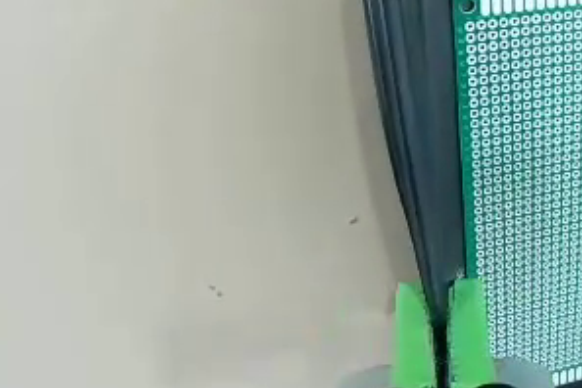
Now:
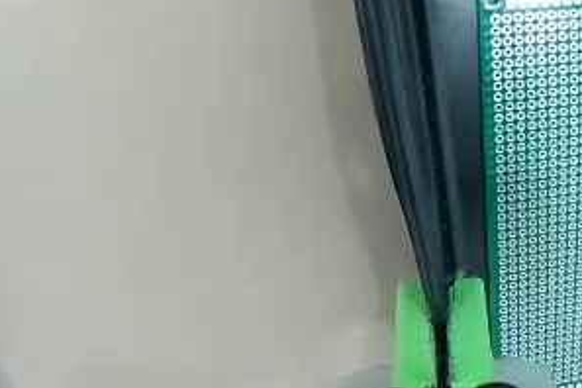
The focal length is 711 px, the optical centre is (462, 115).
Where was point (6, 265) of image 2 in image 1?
out of view
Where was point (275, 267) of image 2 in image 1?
out of view
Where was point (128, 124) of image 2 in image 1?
out of view
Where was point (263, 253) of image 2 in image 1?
out of view
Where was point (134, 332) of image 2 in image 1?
out of view
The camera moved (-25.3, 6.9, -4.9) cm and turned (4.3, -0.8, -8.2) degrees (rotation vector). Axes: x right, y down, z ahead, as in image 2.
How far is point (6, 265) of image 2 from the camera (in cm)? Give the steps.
In image 1: out of view, so can't triangulate
Depth ≈ 14.1 cm
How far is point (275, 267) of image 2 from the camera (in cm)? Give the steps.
In image 1: out of view, so can't triangulate
Depth ≈ 15.8 cm
